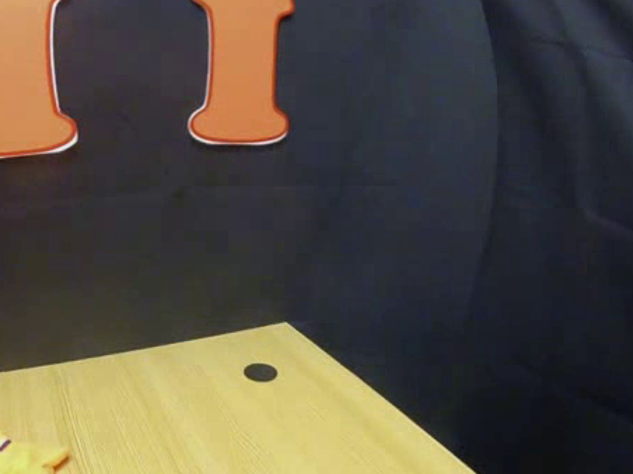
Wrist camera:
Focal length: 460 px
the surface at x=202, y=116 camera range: 23.0 inches
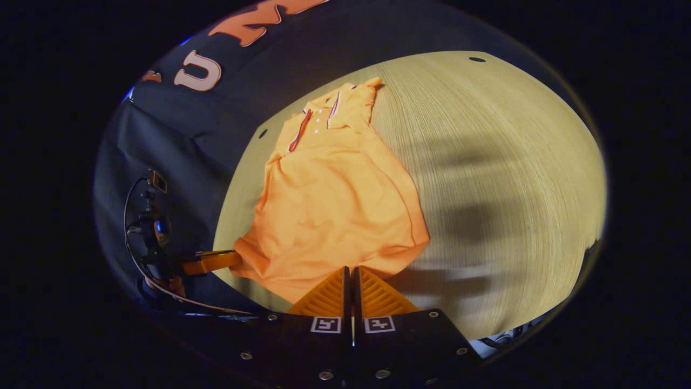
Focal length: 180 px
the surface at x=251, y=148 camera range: 22.0 inches
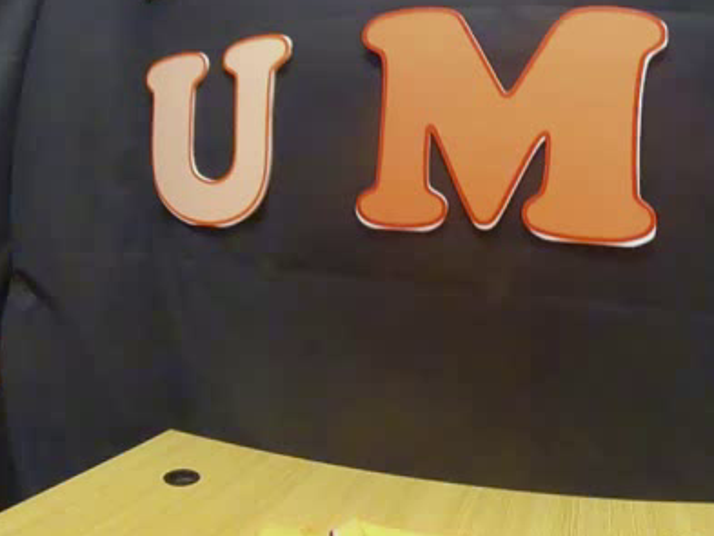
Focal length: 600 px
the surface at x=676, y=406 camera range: 22.7 inches
